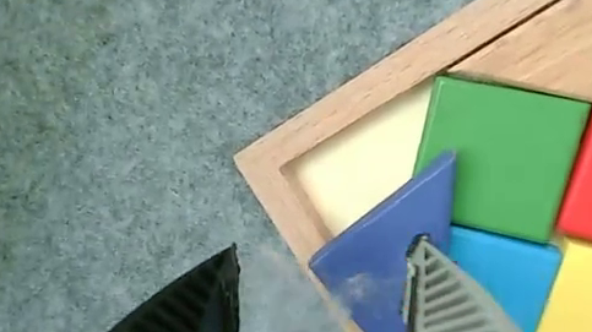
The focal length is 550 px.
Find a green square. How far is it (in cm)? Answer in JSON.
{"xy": [512, 139], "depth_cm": 13.2}
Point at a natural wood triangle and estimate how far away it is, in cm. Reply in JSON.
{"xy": [561, 53], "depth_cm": 12.8}
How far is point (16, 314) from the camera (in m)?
0.198
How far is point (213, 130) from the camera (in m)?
0.163
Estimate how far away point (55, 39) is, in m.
0.169
